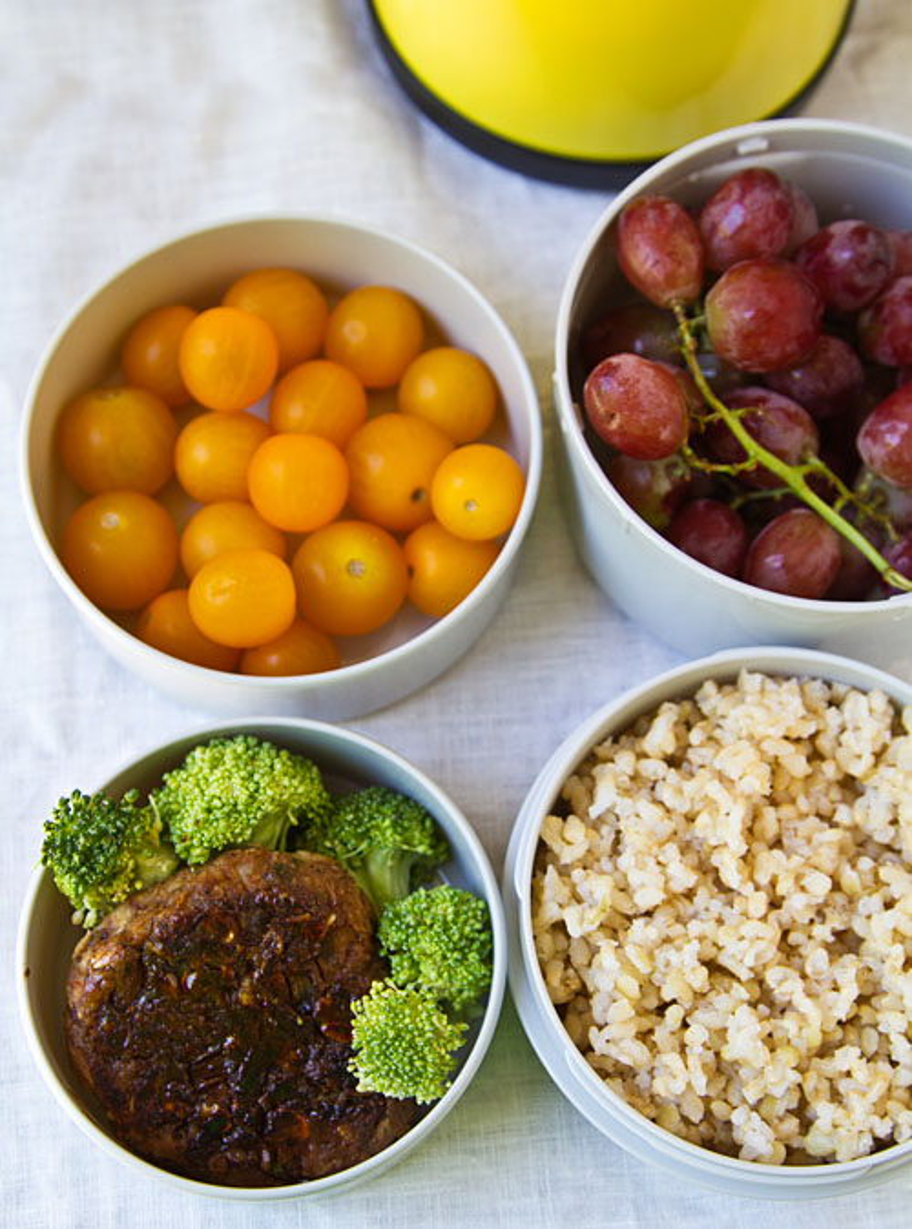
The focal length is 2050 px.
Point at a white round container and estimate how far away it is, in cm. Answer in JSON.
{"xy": [203, 287], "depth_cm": 49.8}
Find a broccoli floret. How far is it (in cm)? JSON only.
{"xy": [238, 797], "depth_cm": 43.8}
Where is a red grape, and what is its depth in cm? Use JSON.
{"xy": [763, 316], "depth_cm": 43.6}
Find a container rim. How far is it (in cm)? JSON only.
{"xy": [351, 668], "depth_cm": 44.9}
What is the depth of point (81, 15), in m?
0.529
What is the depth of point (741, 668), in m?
0.452
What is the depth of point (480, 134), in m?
0.506
